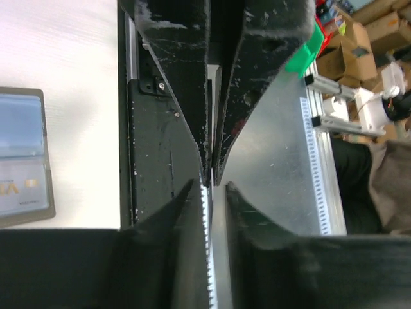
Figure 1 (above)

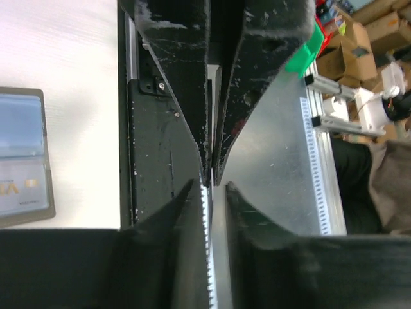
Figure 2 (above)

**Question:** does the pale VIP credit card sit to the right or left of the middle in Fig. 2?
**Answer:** left

